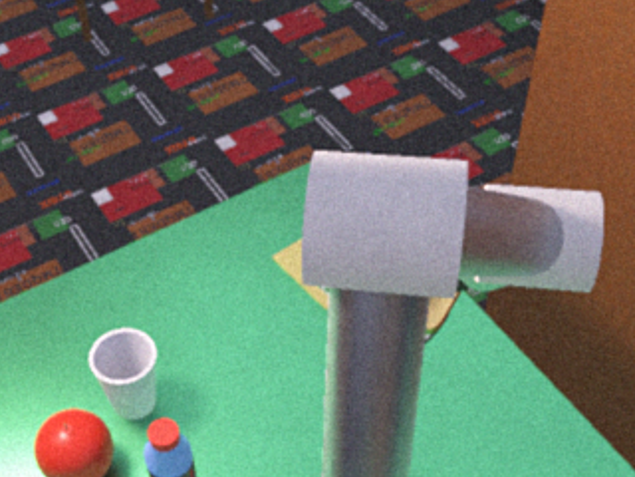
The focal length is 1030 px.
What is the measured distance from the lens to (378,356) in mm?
574

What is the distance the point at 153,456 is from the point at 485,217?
0.502m

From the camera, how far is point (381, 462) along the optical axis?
0.625 meters

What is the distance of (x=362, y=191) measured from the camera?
525 millimetres

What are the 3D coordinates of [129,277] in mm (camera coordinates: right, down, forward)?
(-232, 48, 1265)

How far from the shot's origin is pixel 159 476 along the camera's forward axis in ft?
3.257

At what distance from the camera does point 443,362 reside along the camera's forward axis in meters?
1.179

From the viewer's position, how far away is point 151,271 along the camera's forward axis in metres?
1.271

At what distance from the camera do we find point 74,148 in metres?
2.812

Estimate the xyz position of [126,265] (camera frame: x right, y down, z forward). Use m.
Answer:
(-0.239, 0.033, 1.278)

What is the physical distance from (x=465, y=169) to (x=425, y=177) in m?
0.021

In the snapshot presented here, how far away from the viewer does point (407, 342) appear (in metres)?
0.575

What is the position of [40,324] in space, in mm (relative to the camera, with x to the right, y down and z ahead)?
(-332, 103, 1215)

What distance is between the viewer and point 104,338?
109.3cm

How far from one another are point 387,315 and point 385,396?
0.200 ft
